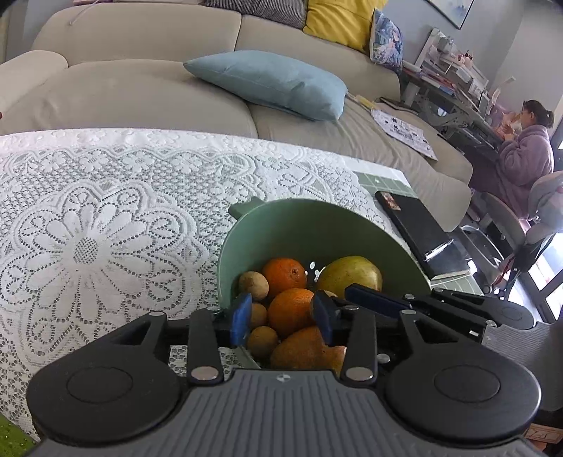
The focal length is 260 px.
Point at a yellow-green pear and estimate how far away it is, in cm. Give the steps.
Location: (351, 276)
Endpoints: (316, 283), (379, 270)
Size in pixels = √((379 - 316)² + (283 - 270)²) = 64 px
Physical size ≈ 6.3 cm
Depth = focal length × physical size / size in pixels = 260 × 6.3 / 64 = 25.6 cm
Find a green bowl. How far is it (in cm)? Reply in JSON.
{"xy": [281, 225], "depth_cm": 24.2}
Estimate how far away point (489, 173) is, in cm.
113.0
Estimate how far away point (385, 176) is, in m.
0.60
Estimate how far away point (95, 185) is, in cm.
27.7
